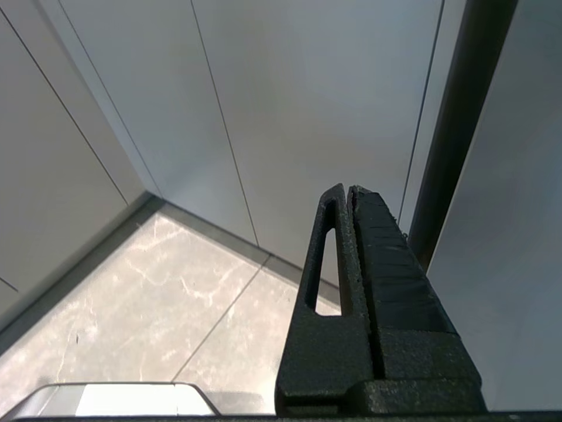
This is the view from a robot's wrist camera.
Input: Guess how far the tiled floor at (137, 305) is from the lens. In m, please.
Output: 0.954 m.
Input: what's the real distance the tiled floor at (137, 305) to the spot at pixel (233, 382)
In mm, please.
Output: Best guess: 313 mm.
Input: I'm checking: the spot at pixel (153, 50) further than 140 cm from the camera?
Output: no
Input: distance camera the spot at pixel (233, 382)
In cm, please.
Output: Close to 82.3 cm.
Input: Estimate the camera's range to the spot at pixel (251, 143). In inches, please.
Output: I'd estimate 24.6 in.
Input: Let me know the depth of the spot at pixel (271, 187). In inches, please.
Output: Around 26.9 in.
